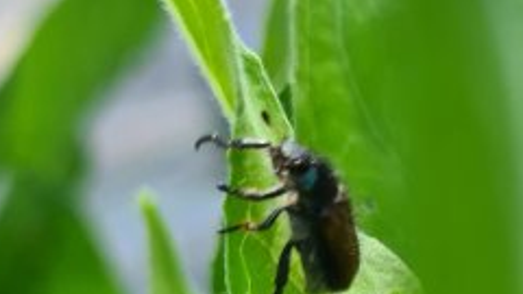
[request] What's the depth of the dark shiny beetle at (303, 218) in this frame, in centimetres?
[reply] about 13.9 cm
[request] Quick one: depth of the point at (465, 42), in centimetres?
[reply] about 8.5 cm
[request] distance camera the point at (308, 284)
Give it in centimetres.
[reply] about 14.2 cm
[request] If I'm looking through this camera, how far away is the point at (314, 175), in centimetres?
[reply] about 14.6 cm
[request] Tell me how far into the scene the point at (351, 127) sits, measured from the camera. Give it in centimetres.
[reply] about 15.1 cm
[request] How far is the dark shiny beetle at (303, 218) away from the point at (465, 42), in centimetres?
[reply] about 5.5 cm
[request] Find the real distance, not the image one, between the point at (308, 284) and the point at (351, 127). Give it in centimetres.
[reply] about 1.4 cm
